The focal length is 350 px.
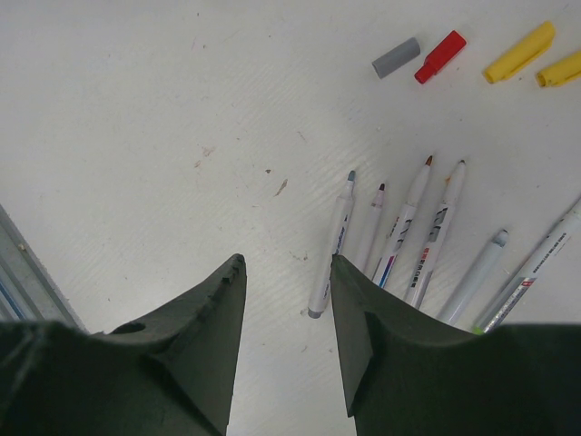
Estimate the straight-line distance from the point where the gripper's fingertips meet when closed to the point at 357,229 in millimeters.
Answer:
120

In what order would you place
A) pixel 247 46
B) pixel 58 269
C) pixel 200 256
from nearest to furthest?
pixel 247 46
pixel 200 256
pixel 58 269

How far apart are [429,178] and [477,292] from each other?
84mm

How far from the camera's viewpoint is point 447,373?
47 millimetres

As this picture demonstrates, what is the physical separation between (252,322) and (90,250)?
165 millimetres

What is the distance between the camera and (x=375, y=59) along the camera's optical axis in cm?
24.5

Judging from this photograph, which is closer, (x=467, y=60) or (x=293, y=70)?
(x=467, y=60)

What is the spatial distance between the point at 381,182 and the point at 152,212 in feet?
0.622

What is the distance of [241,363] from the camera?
293mm

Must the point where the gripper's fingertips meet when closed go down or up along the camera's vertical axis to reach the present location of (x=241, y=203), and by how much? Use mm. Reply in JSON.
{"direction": "up", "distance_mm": 31}

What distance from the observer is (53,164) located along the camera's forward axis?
32.2 centimetres

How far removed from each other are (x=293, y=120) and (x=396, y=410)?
0.227 m

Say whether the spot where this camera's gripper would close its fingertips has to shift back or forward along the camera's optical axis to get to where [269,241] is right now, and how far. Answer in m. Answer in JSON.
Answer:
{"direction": "forward", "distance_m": 0.127}

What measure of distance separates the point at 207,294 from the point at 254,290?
0.189 meters

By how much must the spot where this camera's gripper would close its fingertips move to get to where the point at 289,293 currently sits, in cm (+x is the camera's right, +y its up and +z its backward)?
(-0.1, -4.0, -12.7)

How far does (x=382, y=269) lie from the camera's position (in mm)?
249

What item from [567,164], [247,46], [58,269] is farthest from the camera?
[58,269]

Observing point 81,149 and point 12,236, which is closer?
point 81,149

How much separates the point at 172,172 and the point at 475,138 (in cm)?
22.9

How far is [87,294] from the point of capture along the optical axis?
0.326 meters

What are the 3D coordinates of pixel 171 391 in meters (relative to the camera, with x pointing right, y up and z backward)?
(-0.021, -0.029, -0.060)

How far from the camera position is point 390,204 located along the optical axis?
0.824ft

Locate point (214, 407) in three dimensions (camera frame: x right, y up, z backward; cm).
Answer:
(-2.0, -4.7, -8.9)

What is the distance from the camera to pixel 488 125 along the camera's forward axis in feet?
0.759

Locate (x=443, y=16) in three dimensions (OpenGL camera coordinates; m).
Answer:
(0.100, 0.135, -0.232)

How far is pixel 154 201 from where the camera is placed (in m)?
0.299

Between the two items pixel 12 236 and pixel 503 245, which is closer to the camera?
pixel 503 245
